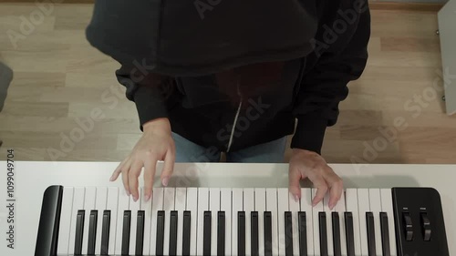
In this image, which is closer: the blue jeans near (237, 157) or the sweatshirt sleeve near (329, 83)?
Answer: The sweatshirt sleeve sits closer.
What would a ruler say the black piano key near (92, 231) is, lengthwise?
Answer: 0.09 m.
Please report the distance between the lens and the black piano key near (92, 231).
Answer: I'd say 1.34 m.
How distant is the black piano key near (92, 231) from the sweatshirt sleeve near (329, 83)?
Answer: About 0.60 m, straight-line.
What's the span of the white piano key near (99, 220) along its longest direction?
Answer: 0.13 m, roughly.
